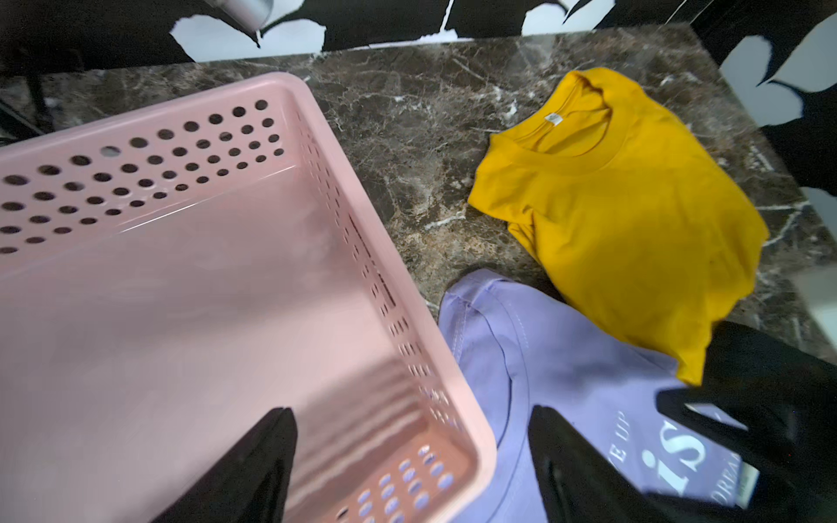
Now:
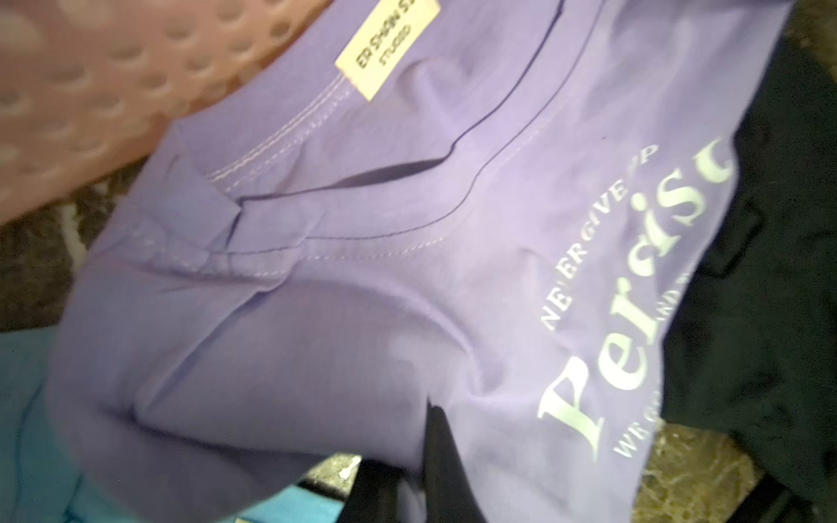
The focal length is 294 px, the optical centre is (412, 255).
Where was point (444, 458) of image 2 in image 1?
on the gripper
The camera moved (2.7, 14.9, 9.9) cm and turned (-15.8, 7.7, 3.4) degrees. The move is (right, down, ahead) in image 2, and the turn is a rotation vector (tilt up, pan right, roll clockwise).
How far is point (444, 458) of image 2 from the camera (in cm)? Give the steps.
Match in image 1: it moves with the camera, so can't triangulate
Estimated depth ~ 7.0 cm
